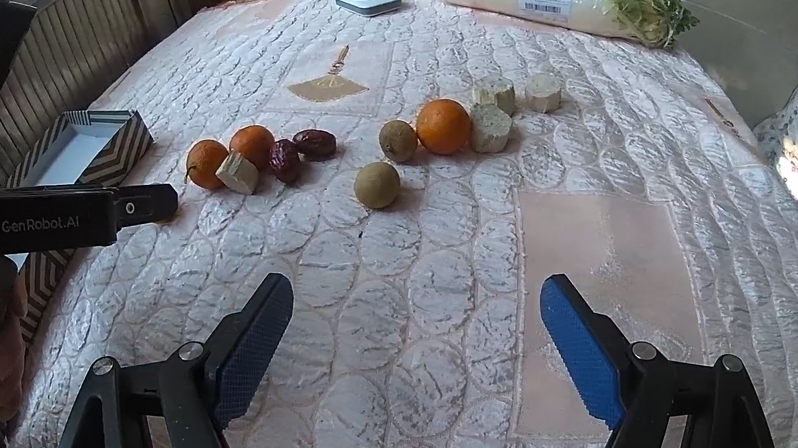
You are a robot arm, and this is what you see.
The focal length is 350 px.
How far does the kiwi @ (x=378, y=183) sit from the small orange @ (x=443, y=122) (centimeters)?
roughly 5.4cm
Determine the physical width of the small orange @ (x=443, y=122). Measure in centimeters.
roughly 3.3cm
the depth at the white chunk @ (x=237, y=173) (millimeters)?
roughly 190mm
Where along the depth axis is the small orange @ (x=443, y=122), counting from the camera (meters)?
roughly 0.200m
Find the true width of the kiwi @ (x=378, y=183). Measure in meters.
roughly 0.024m
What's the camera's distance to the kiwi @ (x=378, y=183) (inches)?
roughly 7.2in
